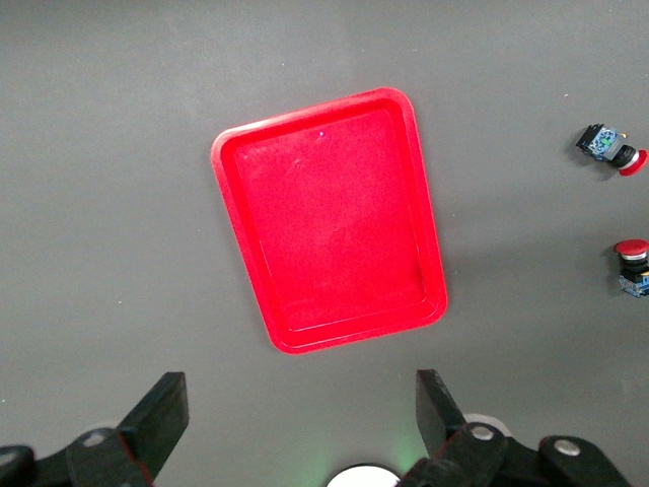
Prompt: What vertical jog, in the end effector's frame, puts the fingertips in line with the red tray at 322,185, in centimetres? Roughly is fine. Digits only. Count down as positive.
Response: -11

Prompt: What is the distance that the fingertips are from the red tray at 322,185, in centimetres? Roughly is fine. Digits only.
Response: 41

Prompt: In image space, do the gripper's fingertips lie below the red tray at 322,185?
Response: yes

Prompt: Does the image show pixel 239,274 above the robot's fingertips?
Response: yes

